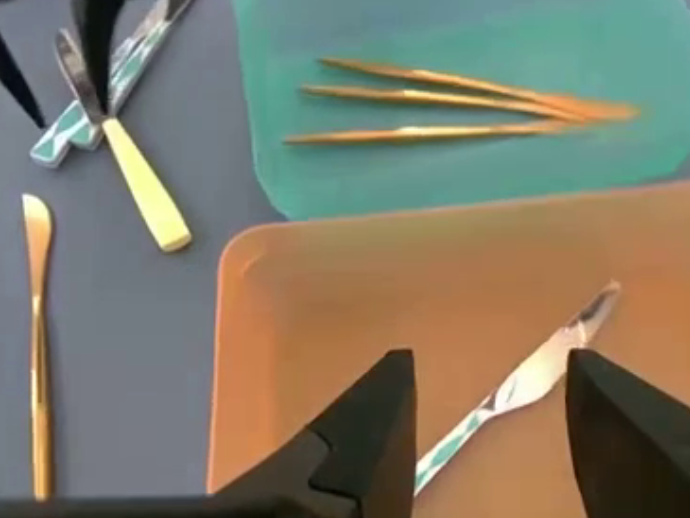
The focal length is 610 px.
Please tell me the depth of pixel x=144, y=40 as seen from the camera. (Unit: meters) 0.462 meters
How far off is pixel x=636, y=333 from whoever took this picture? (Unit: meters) 0.301 meters
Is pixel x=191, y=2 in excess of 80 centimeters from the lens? no
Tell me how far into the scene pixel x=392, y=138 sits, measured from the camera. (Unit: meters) 0.394 meters
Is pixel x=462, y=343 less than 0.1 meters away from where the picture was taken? no
